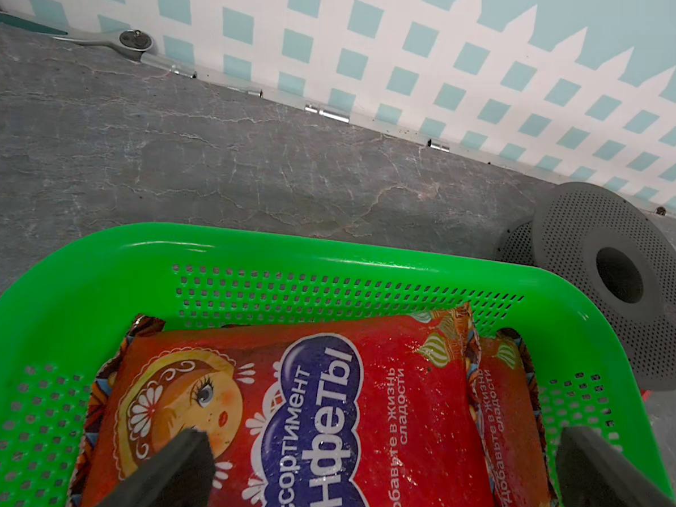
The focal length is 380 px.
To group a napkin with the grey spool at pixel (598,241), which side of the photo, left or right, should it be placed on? right
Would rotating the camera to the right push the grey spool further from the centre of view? no
